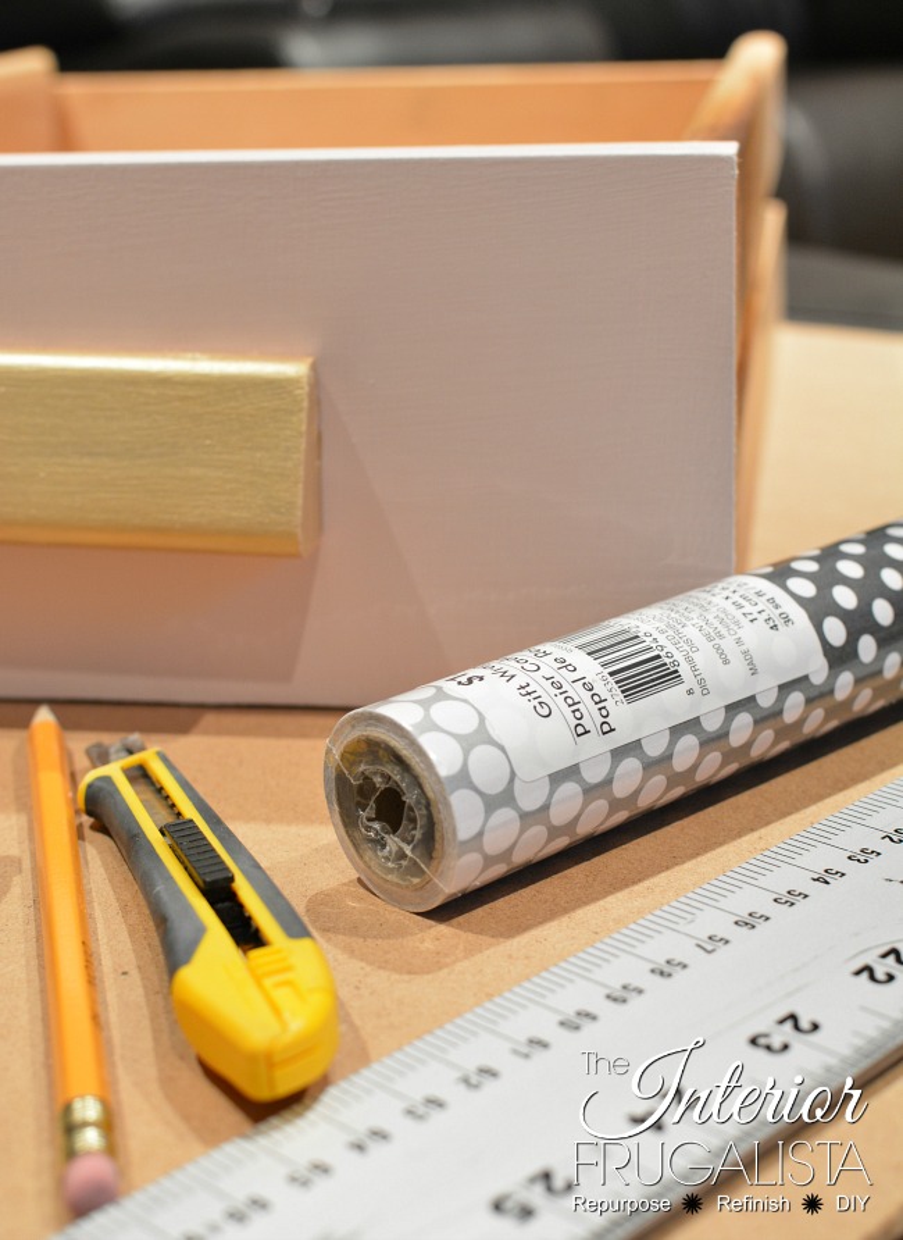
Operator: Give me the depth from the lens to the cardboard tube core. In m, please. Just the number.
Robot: 0.478
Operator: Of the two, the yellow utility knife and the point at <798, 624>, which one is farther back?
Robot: point at <798, 624>
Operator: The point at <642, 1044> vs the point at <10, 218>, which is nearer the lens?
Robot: point at <642, 1044>
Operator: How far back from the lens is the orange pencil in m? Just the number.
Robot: 0.439
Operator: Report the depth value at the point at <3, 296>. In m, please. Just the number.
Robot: 0.554
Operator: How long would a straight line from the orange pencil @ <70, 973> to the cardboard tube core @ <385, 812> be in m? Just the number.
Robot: 0.082
